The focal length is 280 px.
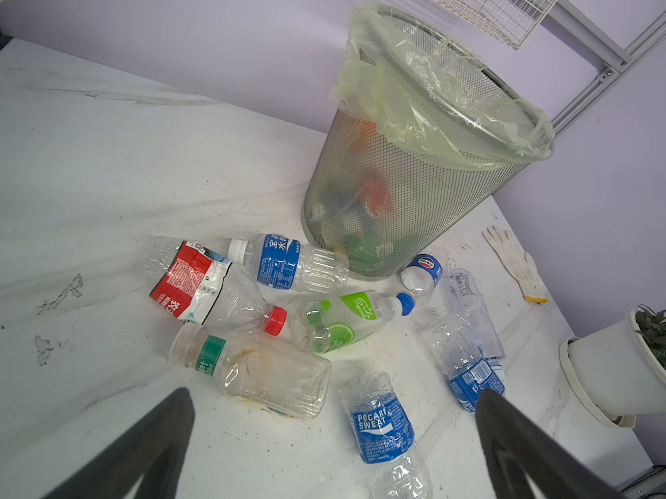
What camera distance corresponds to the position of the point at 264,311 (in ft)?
1.109

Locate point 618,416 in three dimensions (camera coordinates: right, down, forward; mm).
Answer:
(547, 298, 535)

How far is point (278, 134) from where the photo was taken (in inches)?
23.22

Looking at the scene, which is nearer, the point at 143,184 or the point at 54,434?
the point at 54,434

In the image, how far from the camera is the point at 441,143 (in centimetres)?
25.0

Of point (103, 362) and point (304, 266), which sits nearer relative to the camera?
point (103, 362)

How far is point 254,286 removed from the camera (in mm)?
342

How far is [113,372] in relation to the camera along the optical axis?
27.9 centimetres

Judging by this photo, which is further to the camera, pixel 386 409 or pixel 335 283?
pixel 335 283

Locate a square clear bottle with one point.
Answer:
(264, 375)

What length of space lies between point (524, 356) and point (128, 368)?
630mm

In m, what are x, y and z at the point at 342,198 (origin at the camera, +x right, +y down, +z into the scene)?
(0.012, -0.065, 0.378)

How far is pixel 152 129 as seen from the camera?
0.458 metres

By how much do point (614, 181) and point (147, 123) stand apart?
39.37 inches

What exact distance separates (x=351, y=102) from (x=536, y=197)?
79.2 centimetres

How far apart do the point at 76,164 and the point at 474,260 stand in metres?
0.728

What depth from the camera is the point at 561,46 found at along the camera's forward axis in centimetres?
61.5

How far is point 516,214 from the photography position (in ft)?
2.861
